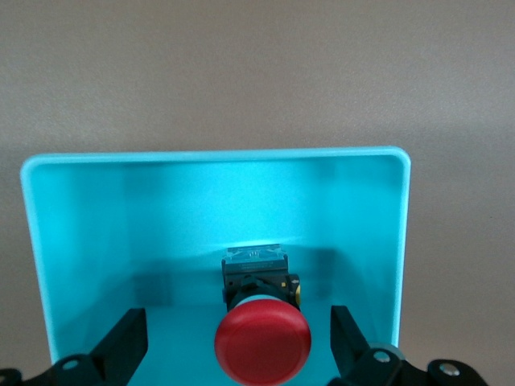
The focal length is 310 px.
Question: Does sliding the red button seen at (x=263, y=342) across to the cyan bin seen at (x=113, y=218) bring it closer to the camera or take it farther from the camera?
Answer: farther

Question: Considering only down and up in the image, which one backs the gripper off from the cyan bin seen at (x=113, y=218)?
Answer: down

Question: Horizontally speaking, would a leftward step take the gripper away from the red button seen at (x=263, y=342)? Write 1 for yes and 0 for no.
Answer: 1

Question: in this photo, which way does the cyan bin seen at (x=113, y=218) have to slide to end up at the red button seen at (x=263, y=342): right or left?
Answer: right

